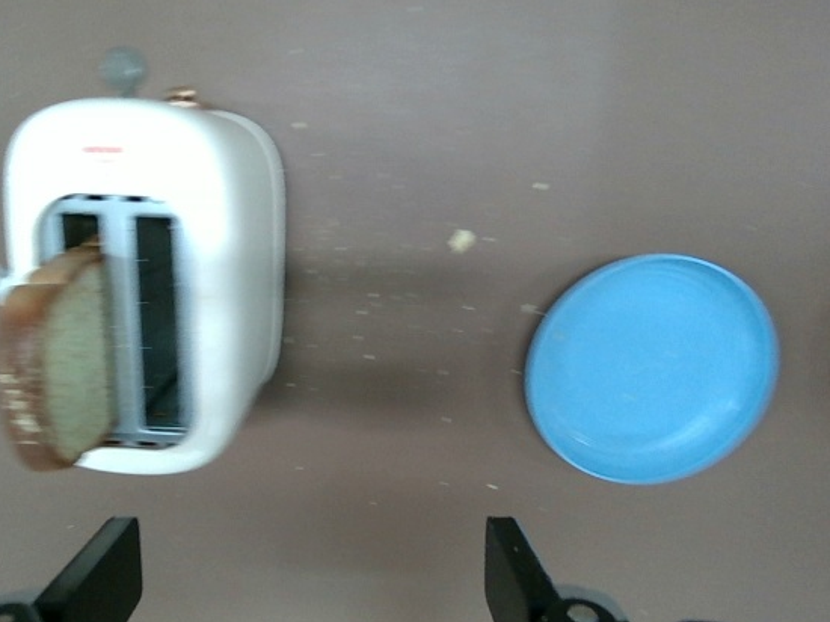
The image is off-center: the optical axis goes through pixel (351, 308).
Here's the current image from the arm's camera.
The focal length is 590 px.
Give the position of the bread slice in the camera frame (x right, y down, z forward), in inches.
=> (-5.6, 0.6, 11.0)
